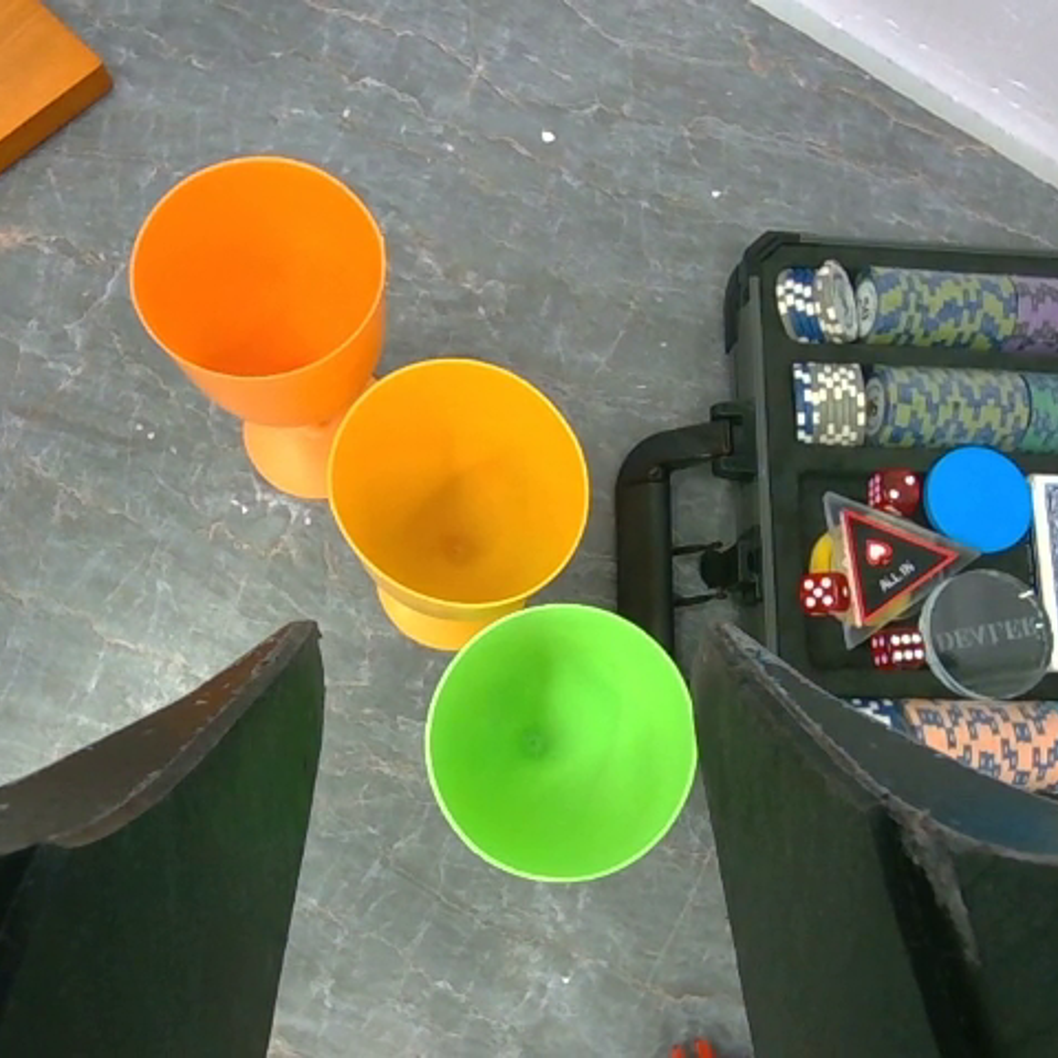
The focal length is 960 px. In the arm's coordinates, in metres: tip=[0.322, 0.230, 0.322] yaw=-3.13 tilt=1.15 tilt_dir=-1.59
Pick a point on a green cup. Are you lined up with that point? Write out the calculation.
Green cup: at (558, 726)
Going straight down, the gripper lands at: (471, 719)
Gap right in the picture: about 0.035 m
Gap up in the picture: about 0.002 m
Picture right, in the arm's axes = (cos(yaw), sin(yaw)) = (cos(-3.13), sin(-3.13)) = (-1.000, -0.012)
Picture up, in the arm's axes = (-sin(yaw), cos(yaw)) = (0.012, -1.000)
Move = gap right * picture right + gap up * picture up = 0.035 * (-1.000, -0.012) + 0.002 * (0.012, -1.000) = (-0.035, -0.002) m
New position = tip + move = (0.322, 0.230) + (-0.035, -0.002) = (0.287, 0.228) m
Length of the move = sqrt((-0.035)^2 + (-0.002)^2) = 0.035 m
Lined up (within 0.02 m)? 0.035 >= 0.02, so no
